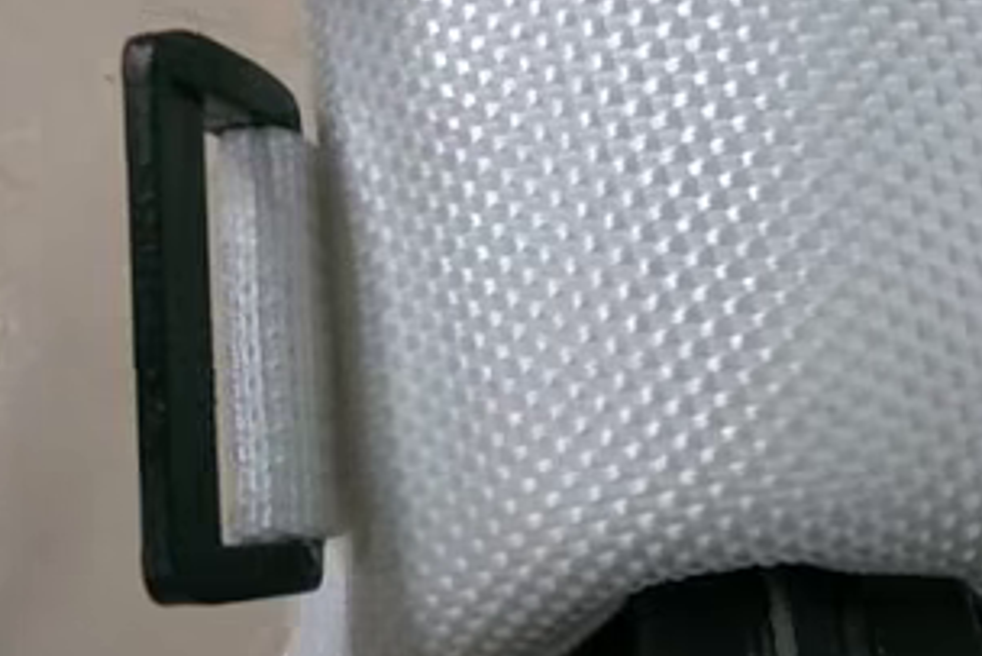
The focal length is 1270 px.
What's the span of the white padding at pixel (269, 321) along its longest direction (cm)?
~2.5 centimetres
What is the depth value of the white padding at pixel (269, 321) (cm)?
~7.6 centimetres
